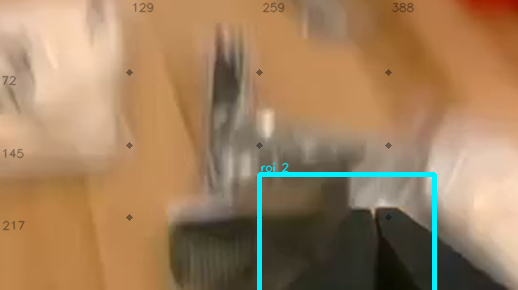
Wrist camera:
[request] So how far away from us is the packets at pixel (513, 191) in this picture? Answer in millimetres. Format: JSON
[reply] {"value_mm": 235}
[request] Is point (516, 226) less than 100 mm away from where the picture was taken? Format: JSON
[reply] {"value": false}
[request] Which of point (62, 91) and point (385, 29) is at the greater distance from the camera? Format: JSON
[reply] {"value": "point (385, 29)"}
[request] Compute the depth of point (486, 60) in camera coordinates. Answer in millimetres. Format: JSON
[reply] {"value_mm": 315}
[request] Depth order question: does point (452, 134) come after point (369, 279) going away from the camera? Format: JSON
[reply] {"value": true}
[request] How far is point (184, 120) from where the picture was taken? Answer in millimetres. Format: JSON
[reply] {"value_mm": 276}
